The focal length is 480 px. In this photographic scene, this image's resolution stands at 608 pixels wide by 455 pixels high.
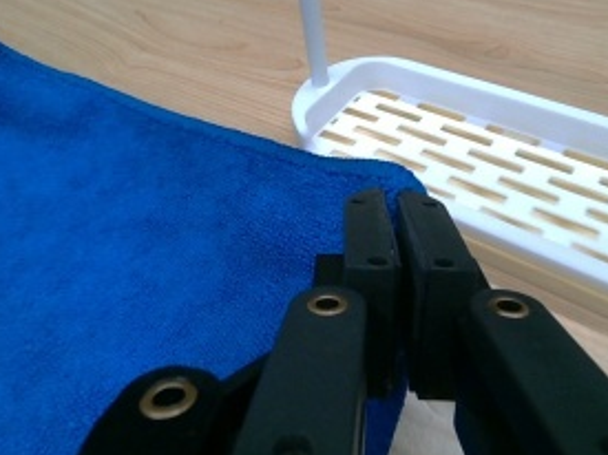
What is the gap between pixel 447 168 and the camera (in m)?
0.18

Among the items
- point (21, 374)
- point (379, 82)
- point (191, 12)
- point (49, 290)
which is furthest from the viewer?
point (191, 12)

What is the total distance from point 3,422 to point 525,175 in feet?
0.59

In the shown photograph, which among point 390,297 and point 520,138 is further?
point 520,138

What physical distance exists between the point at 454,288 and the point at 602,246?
102 millimetres

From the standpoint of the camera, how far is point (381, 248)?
0.08 meters

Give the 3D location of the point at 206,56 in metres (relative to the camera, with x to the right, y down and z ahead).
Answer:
(-0.054, -0.097, 0.276)

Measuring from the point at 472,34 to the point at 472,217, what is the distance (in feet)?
0.50

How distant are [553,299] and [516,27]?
0.585 ft

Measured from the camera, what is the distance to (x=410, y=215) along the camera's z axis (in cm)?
9.5

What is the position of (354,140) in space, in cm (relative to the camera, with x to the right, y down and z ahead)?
(2.1, -3.6, 19.5)

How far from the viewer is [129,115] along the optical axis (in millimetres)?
229

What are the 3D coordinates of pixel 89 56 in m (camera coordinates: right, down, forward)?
(-0.126, -0.102, 0.294)

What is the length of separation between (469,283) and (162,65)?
0.818 feet

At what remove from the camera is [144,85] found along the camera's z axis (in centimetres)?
26.5

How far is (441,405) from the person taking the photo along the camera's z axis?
136mm

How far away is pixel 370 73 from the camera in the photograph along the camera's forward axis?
210 mm

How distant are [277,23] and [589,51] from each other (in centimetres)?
17.7

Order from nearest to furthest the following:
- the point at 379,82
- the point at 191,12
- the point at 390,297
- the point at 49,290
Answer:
the point at 390,297 → the point at 49,290 → the point at 379,82 → the point at 191,12

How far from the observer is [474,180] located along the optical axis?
17.3 centimetres

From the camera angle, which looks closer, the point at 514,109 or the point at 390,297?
the point at 390,297

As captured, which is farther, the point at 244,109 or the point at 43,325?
the point at 244,109

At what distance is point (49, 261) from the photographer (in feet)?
0.62
